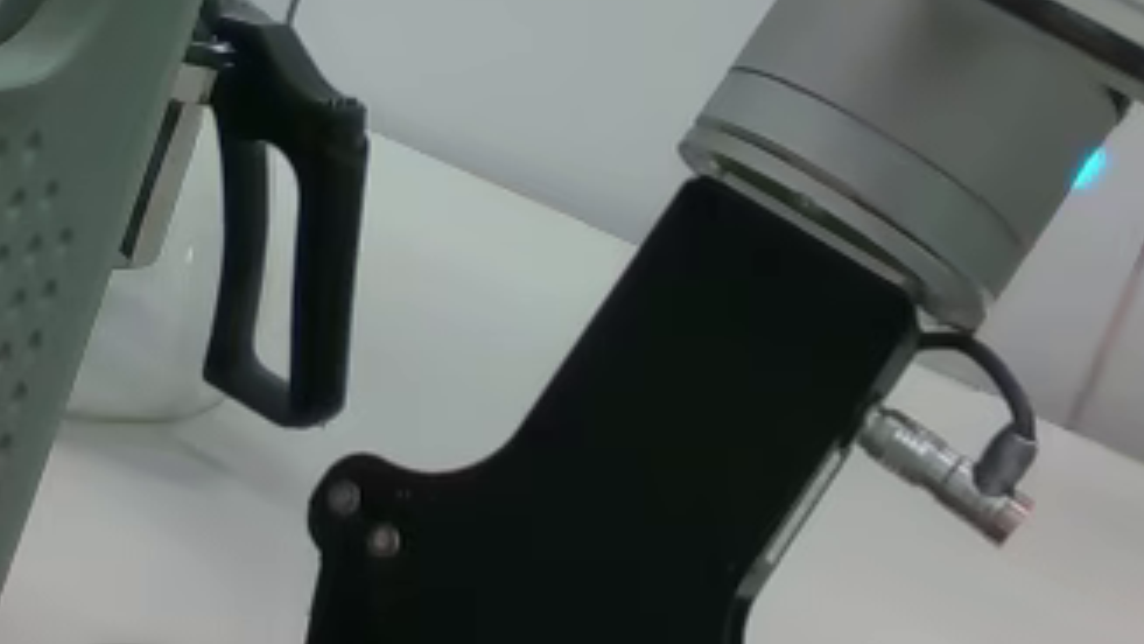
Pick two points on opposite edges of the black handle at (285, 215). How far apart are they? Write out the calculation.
Actual size: about 11.0 cm
Opposite edges: (283, 425), (287, 26)
Apparent size = sqrt((287 - 283)^2 + (425 - 26)^2) = 399 px
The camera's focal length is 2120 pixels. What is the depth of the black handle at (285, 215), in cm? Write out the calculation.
Distance = focal length * actual size / apparent size = 2120 * 11.0 / 399 = 58.4 cm
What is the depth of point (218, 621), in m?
0.514
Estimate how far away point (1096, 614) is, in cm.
68.3
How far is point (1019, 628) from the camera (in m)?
0.656
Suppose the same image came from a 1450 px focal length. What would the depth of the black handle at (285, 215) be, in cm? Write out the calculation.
Distance = focal length * actual size / apparent size = 1450 * 11.0 / 399 = 40.0 cm
